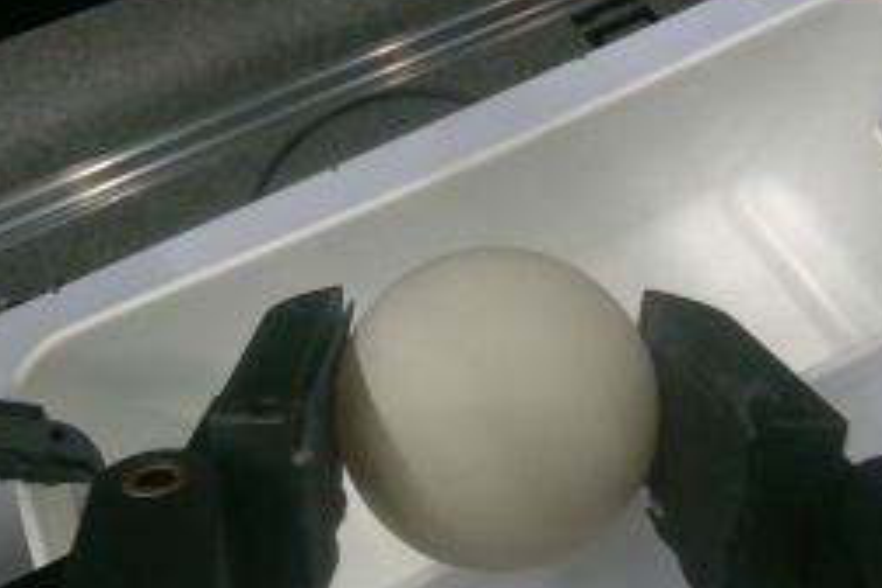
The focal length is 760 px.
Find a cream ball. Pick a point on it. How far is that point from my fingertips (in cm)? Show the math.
Where the fingertips would meet: pixel (475, 355), depth ~ 11.2 cm
Cream ball: pixel (491, 407), depth ~ 8.3 cm
Ahead = object depth - fingertip depth = 8.3 - 11.2 = -2.9 cm
Right of the fingertips ~ 0.0 cm
Down from the fingertips ~ 0.4 cm
Straight-line distance = sqrt(ahead**2 + right**2 + down**2) = sqrt((-2.9)**2 + 0.0**2 + 0.4**2) = 2.9 cm
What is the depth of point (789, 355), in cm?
27.6
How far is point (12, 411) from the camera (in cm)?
16.6
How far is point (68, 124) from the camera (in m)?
1.242
